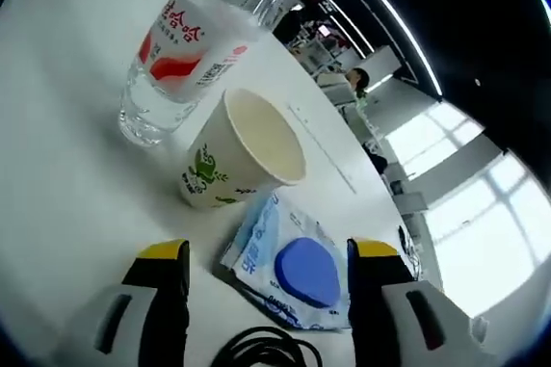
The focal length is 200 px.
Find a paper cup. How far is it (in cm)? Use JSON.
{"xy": [245, 149], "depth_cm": 10.2}
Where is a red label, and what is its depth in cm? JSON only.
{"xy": [180, 48], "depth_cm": 8.6}
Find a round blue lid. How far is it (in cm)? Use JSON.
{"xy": [293, 267], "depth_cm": 17.8}
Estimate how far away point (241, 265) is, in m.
0.140
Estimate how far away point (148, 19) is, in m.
0.228
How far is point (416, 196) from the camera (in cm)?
173.1
